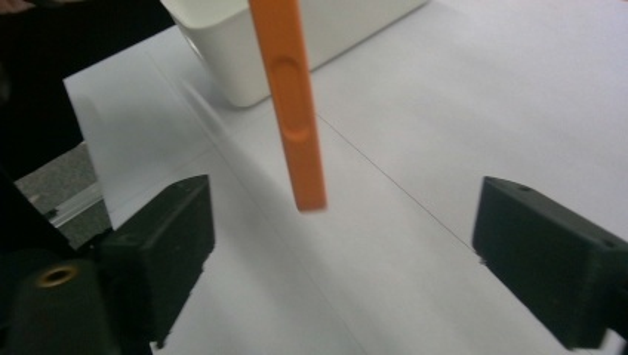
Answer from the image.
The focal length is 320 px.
Prompt: Please give distance of point [613, 99] from point [176, 275]. (in mm)
Response: 328 millimeters

Prompt: Please give distance of point [556, 37] from point [505, 172]. (in mm)
Response: 167 millimeters

Prompt: Please give distance of point [135, 122] from point [504, 90]. (in mm)
Response: 360 millimeters

